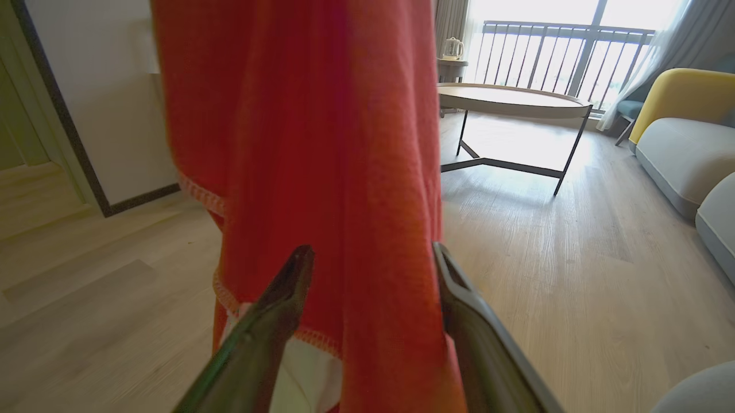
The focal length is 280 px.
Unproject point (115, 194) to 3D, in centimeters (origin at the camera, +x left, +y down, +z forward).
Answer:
(107.1, -4.6, 117.7)

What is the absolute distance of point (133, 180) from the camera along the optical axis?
1.219 meters

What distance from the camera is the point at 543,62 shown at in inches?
116.90

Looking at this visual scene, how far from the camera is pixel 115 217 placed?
1.174m

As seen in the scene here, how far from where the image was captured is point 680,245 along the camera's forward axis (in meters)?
1.101

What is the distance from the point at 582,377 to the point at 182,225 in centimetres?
137.7

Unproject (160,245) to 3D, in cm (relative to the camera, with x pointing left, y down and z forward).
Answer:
(75.1, 14.9, 101.5)

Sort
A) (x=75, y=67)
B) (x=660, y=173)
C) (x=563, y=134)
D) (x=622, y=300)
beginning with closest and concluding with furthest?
(x=622, y=300)
(x=75, y=67)
(x=660, y=173)
(x=563, y=134)

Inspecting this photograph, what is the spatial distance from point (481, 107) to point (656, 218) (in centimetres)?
100.9

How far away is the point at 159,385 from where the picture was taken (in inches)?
23.13

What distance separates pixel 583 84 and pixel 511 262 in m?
2.957

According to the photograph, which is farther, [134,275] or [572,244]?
[572,244]

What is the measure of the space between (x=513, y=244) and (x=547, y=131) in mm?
2118

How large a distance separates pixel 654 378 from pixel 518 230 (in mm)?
619

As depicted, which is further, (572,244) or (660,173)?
(660,173)

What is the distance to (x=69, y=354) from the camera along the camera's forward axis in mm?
637

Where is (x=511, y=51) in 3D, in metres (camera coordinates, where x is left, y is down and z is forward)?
(-1.566, -1.672, 3.057)

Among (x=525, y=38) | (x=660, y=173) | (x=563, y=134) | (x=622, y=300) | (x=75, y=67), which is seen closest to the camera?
(x=622, y=300)

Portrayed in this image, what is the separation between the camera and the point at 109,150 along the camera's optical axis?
111.3 cm

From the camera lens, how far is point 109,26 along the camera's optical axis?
99.4cm

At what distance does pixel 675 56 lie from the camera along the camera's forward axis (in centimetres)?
231.4

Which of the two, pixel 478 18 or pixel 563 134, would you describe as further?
pixel 478 18

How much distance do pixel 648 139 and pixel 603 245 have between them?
1441mm
